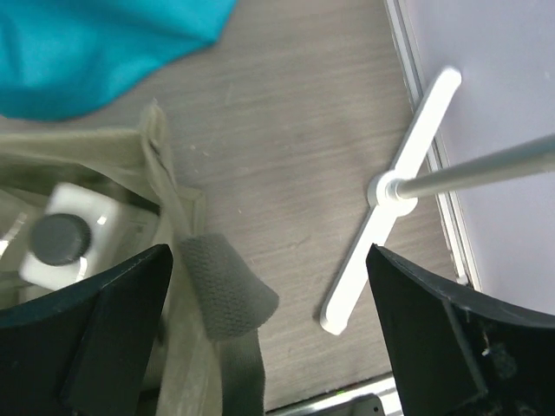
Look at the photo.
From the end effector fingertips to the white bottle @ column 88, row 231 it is six inches.
